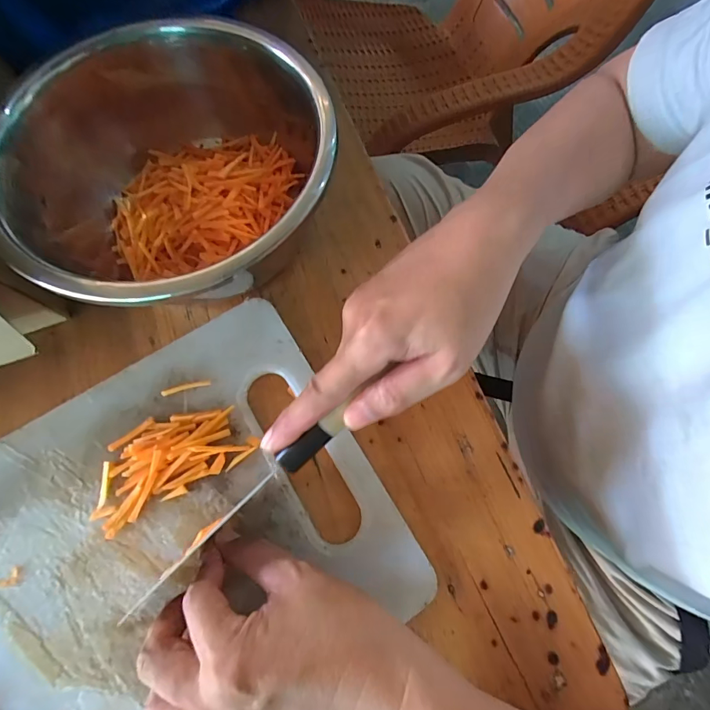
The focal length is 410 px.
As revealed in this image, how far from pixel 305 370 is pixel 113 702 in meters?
0.23

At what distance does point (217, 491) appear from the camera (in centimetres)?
30.4

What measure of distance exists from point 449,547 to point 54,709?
253 millimetres

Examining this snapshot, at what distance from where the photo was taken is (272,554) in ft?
0.87

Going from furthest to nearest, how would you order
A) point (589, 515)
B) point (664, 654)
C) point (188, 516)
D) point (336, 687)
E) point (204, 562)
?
1. point (664, 654)
2. point (589, 515)
3. point (188, 516)
4. point (204, 562)
5. point (336, 687)

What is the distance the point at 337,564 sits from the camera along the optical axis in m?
0.28

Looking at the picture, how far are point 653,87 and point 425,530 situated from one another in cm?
35.2

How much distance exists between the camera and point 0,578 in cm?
30.1

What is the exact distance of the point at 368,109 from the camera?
81.5 centimetres

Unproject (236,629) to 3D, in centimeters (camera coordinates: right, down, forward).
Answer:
(-5.7, 13.6, 22.5)

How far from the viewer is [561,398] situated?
1.159 ft

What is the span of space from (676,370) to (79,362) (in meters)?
0.43

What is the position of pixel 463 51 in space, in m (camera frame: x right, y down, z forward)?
(0.247, -0.686, 0.858)

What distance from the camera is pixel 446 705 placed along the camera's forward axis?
210 mm

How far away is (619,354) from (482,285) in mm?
155

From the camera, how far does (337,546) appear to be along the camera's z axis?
0.29m

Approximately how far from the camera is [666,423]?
9.82 inches

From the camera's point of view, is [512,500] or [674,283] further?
[512,500]

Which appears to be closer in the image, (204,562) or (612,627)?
(204,562)

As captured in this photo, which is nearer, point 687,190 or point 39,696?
point 687,190

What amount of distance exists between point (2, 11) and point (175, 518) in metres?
0.44

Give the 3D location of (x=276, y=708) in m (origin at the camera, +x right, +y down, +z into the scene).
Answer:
(-0.035, 0.164, 0.212)

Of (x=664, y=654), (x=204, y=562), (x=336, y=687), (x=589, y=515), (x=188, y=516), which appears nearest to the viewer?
(x=336, y=687)
